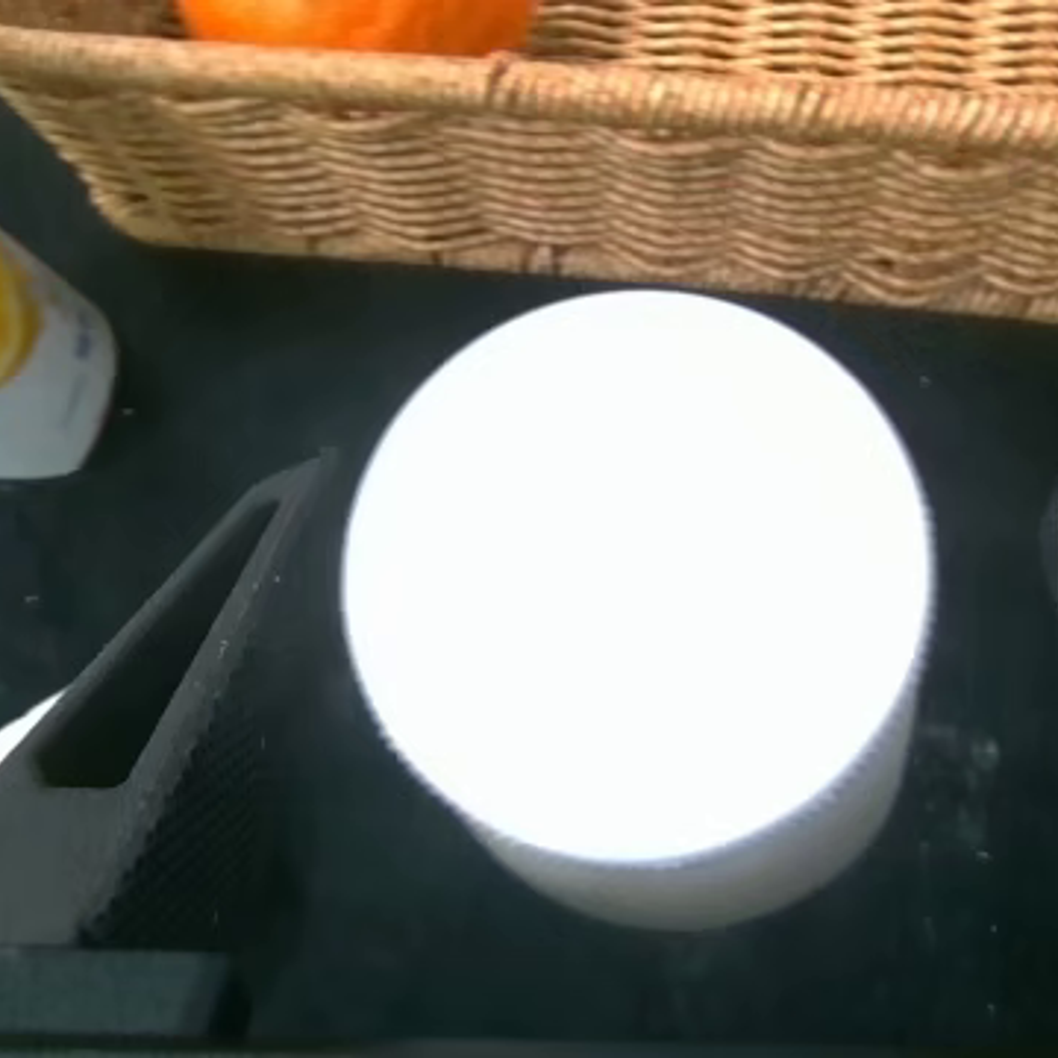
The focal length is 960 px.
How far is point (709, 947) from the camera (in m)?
0.188
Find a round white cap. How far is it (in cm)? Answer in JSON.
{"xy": [633, 601], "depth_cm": 6.8}
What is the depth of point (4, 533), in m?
0.231
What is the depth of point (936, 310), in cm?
22.0
